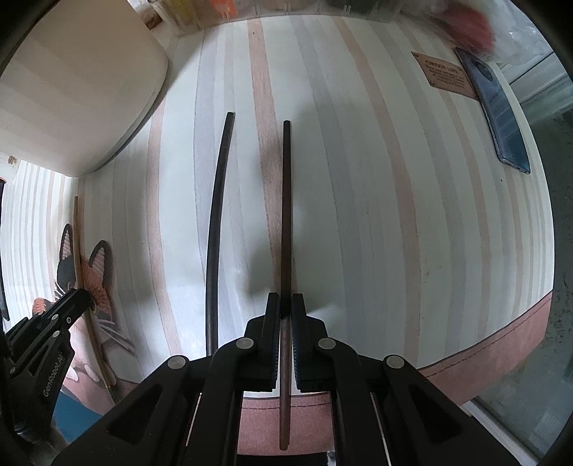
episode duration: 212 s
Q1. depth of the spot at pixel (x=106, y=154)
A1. 12.3 cm

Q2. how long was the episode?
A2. 212 s

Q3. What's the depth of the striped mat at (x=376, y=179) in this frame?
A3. 12.7 cm

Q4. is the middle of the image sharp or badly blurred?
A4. Fairly sharp

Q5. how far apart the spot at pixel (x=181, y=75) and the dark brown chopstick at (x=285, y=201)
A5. 14.8 cm

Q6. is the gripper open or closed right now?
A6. Closed, or nearly so

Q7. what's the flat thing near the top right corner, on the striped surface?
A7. A dark blue rectangular object

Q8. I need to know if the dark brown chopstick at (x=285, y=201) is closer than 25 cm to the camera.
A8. yes

